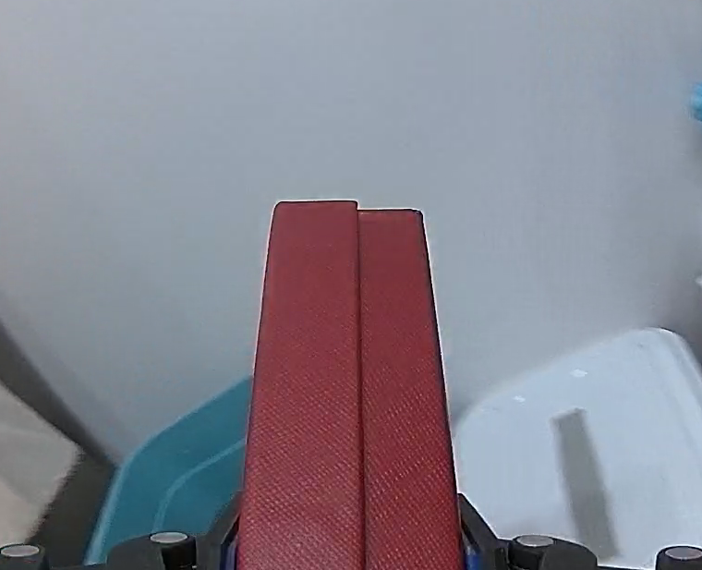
Which one is more distant from the lens: the surface at <434, 38> or the teal bin at pixel <169, 488>?
Answer:
teal bin at pixel <169, 488>
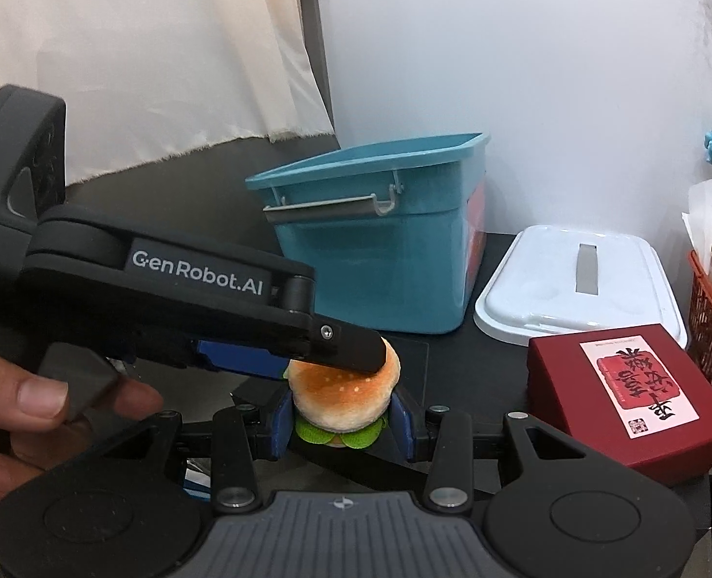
Which one is more distant from the lens: the dark red box at pixel <634, 406> or the surface at <129, 72>?
Answer:
surface at <129, 72>
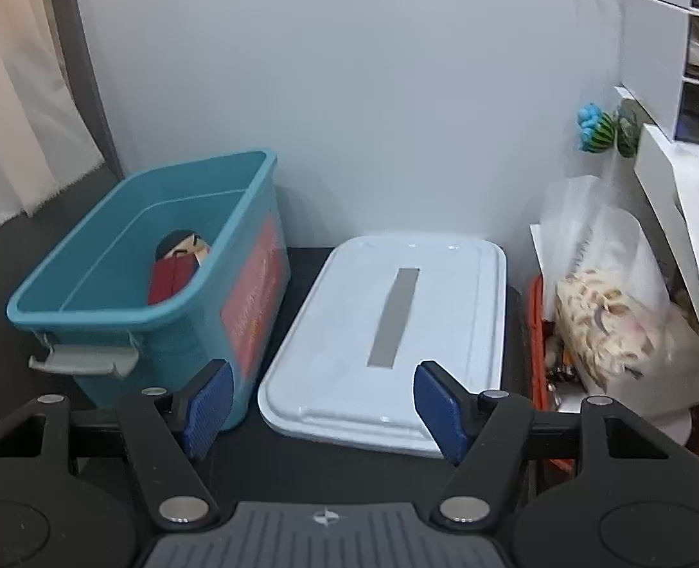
Which one is more distant from the lens: the surface at <429, 105> or the surface at <169, 216>?
Answer:
surface at <169, 216>
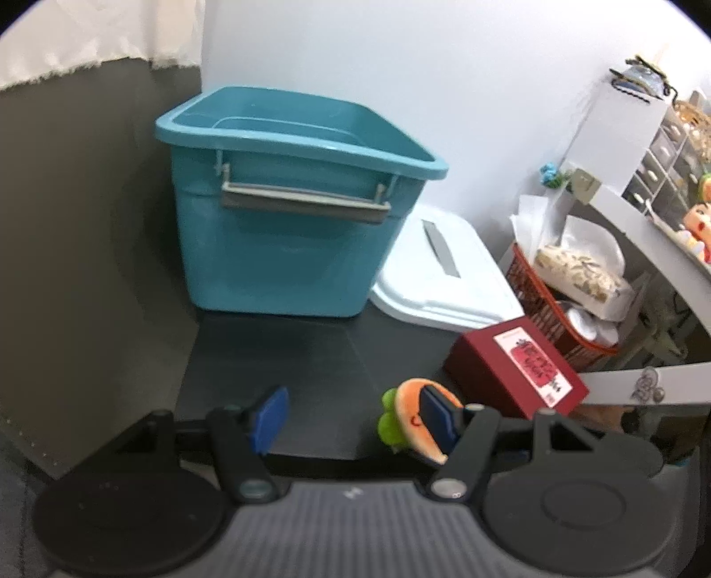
Which one is more distant from the lens: the dark red box at pixel <520, 369> or the teal bin at pixel <289, 200>?
Answer:
dark red box
